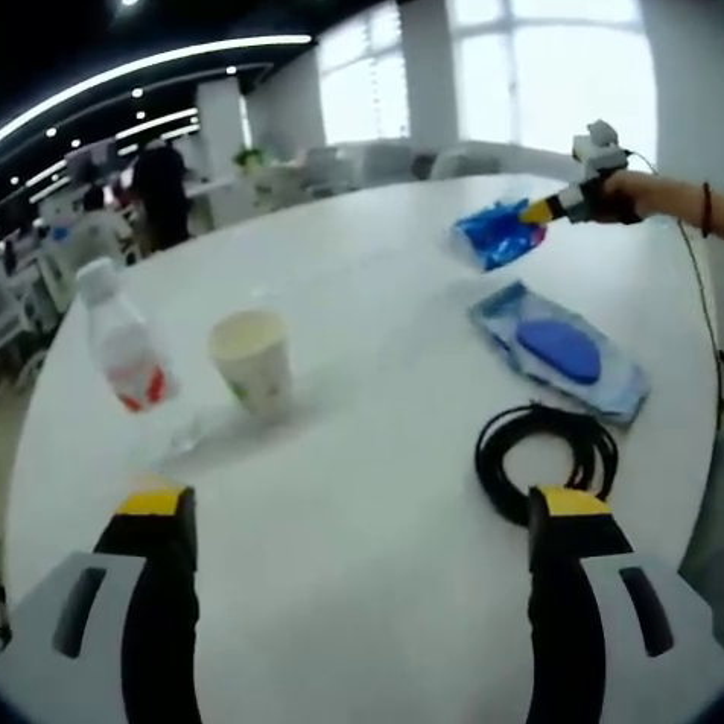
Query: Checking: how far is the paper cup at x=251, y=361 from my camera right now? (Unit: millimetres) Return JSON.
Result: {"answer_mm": 226}
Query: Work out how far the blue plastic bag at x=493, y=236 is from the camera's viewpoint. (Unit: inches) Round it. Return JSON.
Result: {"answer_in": 14}
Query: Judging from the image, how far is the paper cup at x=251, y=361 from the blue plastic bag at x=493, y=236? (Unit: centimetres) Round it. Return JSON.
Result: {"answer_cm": 31}
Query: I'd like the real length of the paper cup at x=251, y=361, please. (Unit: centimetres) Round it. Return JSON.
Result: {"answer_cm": 9}
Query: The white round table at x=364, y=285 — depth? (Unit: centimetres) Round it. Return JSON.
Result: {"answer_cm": 46}
